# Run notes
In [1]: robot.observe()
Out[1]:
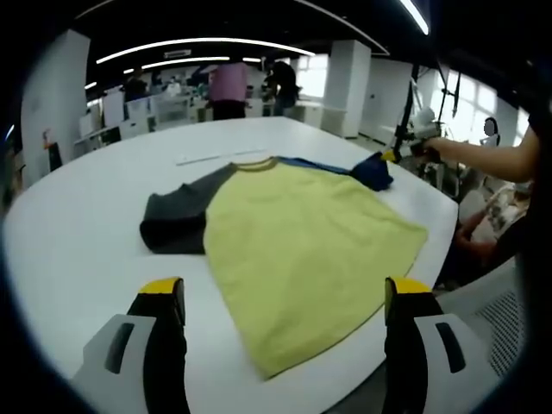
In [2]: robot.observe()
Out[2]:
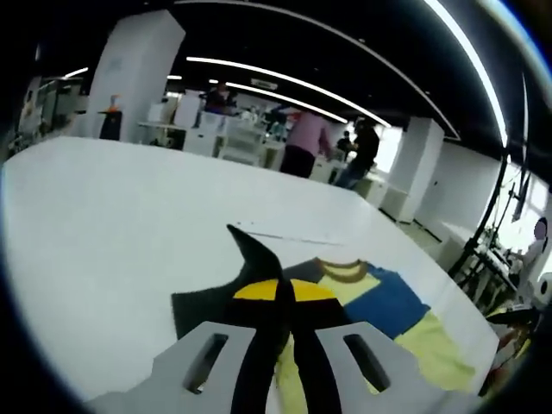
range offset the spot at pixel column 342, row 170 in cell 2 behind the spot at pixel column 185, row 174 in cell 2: 180.9 centimeters
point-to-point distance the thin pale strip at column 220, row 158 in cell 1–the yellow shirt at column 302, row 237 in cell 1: 36.0 centimeters
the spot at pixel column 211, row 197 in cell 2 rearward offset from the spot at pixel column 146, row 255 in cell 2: 25.4 centimeters
